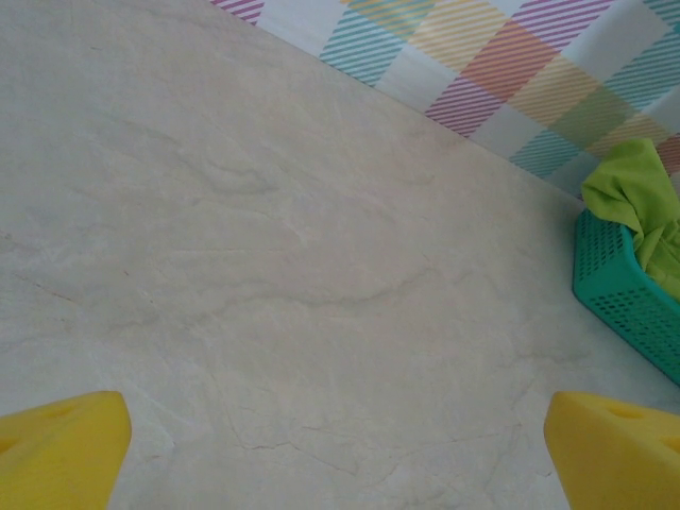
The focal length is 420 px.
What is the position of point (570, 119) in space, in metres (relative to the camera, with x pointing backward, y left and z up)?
(-0.613, -0.350, 0.203)

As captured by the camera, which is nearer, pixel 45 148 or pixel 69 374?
pixel 69 374

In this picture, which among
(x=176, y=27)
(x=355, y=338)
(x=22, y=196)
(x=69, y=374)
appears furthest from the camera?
(x=176, y=27)

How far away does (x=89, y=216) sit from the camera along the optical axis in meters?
0.312

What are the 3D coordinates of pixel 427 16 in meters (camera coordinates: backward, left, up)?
(-0.497, -0.113, 0.288)

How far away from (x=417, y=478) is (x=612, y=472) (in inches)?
12.32

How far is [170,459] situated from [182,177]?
0.226 metres

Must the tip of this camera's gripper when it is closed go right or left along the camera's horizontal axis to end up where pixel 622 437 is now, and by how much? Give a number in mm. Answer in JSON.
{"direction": "right", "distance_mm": 48}

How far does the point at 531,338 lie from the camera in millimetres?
507

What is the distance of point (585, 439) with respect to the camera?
80 millimetres

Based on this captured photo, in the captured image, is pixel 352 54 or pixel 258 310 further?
pixel 352 54

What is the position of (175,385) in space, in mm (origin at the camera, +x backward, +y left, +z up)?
(-289, 110, -90)

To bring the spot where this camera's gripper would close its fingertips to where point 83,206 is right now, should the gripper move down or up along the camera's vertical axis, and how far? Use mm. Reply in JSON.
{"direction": "up", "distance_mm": 73}

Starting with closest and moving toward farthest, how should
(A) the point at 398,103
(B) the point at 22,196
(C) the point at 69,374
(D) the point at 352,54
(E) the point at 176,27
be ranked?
(C) the point at 69,374, (B) the point at 22,196, (E) the point at 176,27, (D) the point at 352,54, (A) the point at 398,103

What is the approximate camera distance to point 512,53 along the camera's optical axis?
0.530 metres

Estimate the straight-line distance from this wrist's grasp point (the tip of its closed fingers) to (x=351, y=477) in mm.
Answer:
266

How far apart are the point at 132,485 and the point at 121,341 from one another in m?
0.090

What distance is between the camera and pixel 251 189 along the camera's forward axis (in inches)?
15.67

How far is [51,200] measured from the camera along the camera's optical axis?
0.303 metres

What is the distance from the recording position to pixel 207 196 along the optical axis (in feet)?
1.217

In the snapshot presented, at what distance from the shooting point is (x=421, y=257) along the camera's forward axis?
1.551 ft

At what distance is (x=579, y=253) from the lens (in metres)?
0.615

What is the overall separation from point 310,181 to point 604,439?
391 millimetres

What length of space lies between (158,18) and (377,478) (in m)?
0.496

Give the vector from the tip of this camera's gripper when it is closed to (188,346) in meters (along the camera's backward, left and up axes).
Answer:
(-0.213, 0.108, -0.031)

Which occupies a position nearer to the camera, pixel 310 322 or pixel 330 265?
pixel 310 322

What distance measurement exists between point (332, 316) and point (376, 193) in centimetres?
17.3
